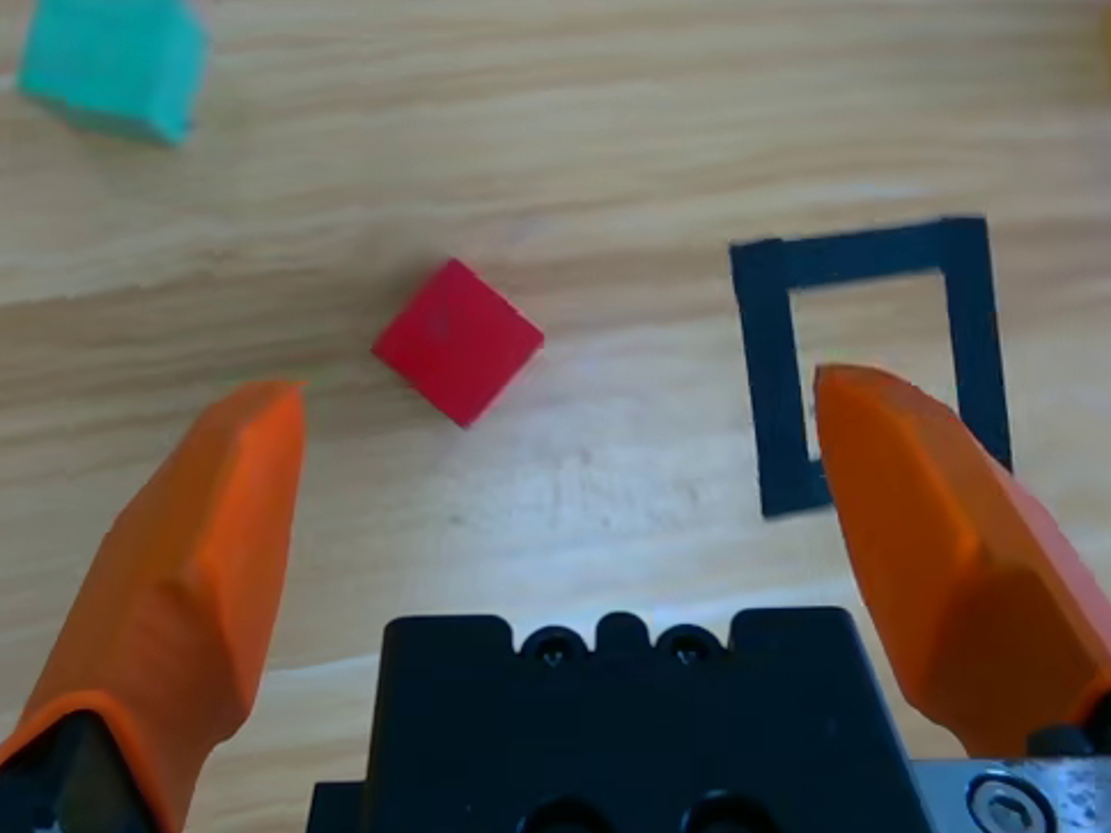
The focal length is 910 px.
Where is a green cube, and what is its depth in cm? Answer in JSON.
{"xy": [111, 51], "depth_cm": 27.2}
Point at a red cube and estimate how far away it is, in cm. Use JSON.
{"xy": [455, 338], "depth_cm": 28.4}
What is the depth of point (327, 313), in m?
0.320
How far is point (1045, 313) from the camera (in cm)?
34.8
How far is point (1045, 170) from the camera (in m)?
0.347
